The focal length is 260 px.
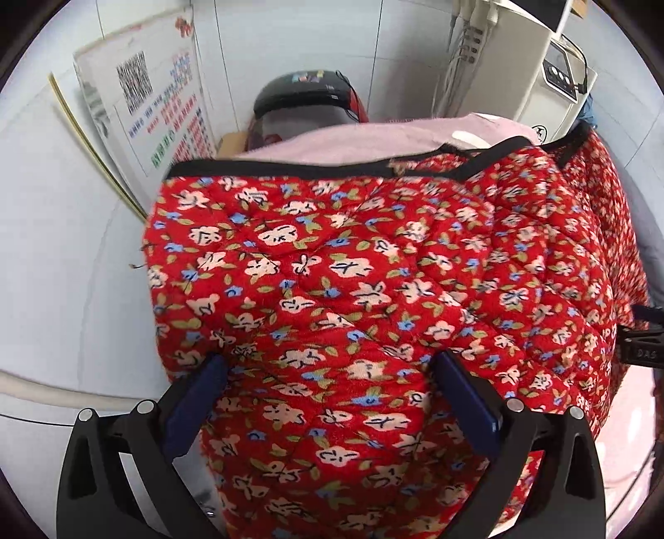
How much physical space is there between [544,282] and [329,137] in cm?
30.6

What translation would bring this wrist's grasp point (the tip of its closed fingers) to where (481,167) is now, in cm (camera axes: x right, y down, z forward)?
(11.9, -12.4, 3.4)

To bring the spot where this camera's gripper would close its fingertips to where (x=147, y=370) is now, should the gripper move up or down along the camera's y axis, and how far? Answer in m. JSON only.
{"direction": "down", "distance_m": 0.170}

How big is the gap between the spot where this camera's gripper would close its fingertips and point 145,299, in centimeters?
54.9

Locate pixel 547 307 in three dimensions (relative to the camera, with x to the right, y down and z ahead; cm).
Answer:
(12.6, 1.7, 11.0)

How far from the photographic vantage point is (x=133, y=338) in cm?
40.5

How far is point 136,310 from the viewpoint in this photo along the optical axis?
432 millimetres

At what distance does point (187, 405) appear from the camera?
0.072 meters

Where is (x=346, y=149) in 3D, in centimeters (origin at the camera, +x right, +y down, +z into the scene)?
(1.7, -16.6, 29.7)

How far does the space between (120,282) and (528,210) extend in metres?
0.618

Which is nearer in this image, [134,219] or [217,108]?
[134,219]

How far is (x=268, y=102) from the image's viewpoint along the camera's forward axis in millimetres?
714

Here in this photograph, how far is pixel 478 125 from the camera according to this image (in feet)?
1.243

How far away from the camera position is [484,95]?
1.788 ft

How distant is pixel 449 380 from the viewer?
0.093m

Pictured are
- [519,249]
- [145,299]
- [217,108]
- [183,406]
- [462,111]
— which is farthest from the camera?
[217,108]

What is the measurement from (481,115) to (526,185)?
43.4 centimetres

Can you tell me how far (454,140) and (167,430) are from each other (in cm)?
46.2

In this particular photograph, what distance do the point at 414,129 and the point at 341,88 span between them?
0.569m

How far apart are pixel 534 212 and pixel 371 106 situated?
3.933 ft

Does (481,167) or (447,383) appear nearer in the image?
(447,383)

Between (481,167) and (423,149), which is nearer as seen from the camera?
(481,167)

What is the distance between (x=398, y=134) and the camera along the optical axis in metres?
0.318

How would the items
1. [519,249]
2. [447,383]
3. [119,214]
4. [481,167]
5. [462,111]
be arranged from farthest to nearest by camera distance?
[462,111], [119,214], [481,167], [519,249], [447,383]

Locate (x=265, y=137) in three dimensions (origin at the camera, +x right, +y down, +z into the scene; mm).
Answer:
(-335, -703, 1095)

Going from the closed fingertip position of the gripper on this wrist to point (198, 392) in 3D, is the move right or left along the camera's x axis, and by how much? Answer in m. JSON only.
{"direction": "left", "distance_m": 0.051}

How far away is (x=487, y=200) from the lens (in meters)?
0.155
